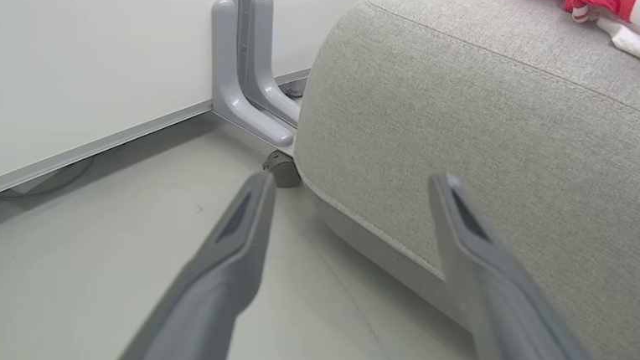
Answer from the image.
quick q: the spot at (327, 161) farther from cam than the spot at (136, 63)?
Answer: nope
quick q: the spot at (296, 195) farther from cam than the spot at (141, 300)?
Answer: yep
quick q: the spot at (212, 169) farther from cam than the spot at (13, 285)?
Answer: yep
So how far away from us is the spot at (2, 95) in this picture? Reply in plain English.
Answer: 0.447 m.
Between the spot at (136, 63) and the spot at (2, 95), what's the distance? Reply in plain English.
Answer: My estimate is 0.151 m.
